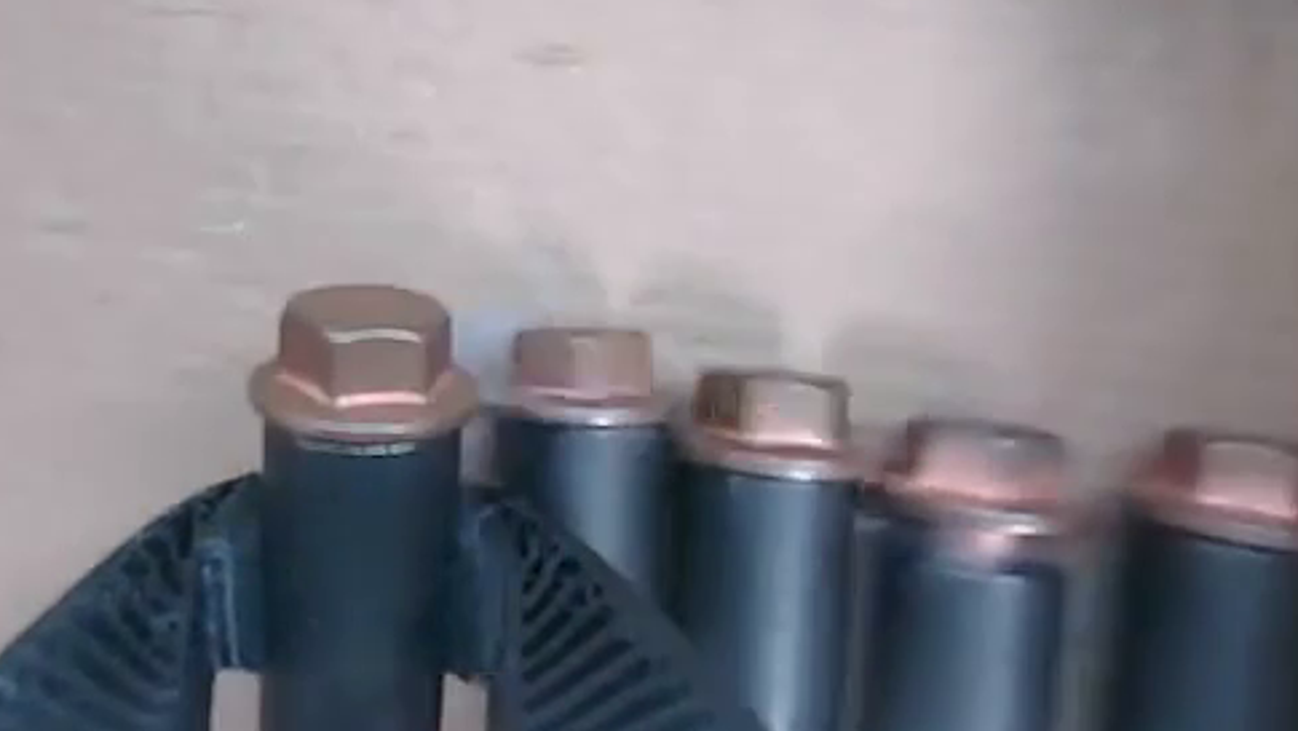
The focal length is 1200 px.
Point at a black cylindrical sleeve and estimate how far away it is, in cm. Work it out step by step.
Location: (351, 507)
Edges: (262, 602), (444, 610)
Apparent size = sqrt((444 - 262)^2 + (610 - 602)^2) = 182 px
Actual size ≈ 1.7 cm
Depth = focal length * actual size / apparent size = 1200 * 1.7 / 182 = 11.2 cm
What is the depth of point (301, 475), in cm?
11.0
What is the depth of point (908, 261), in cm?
14.5
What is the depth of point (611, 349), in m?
0.14
